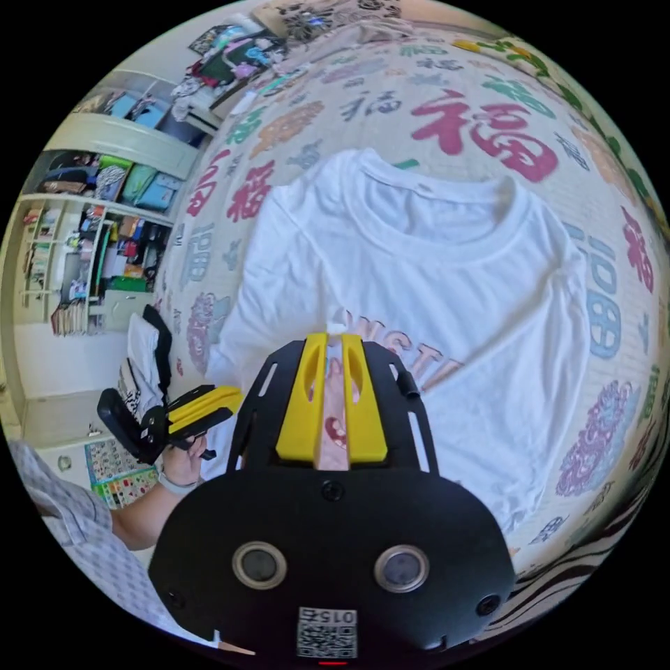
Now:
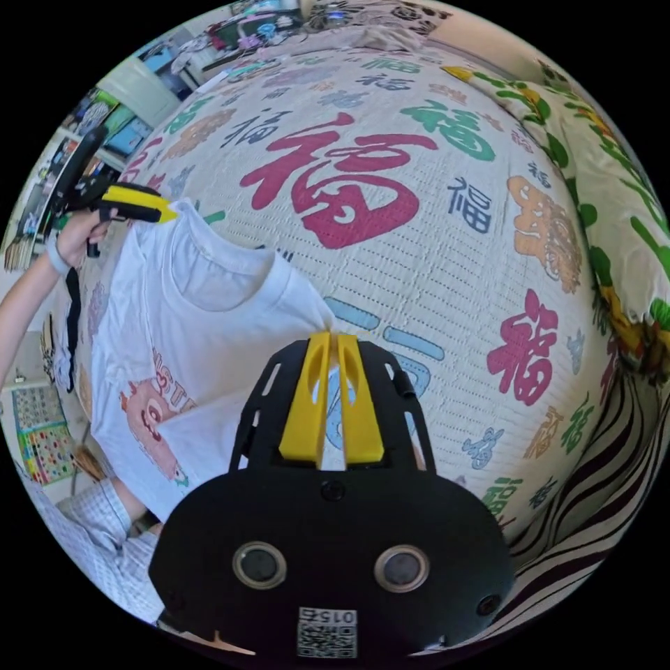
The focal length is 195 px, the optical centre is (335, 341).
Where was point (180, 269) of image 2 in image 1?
[387, 213]
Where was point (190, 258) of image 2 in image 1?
[397, 200]
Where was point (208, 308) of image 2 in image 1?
[453, 242]
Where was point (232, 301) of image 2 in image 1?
[482, 230]
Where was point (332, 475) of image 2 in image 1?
on the gripper
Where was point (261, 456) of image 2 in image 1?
on the gripper
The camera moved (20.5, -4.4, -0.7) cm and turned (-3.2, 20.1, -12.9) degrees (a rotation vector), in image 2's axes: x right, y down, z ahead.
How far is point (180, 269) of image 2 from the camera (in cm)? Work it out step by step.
Match in image 1: (387, 213)
Lens distortion: too large to triangulate
Depth by eye ~ 18.3 cm
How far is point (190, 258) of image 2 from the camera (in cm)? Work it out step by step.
Match in image 1: (397, 200)
Lens distortion: too large to triangulate
Depth by eye ~ 18.1 cm
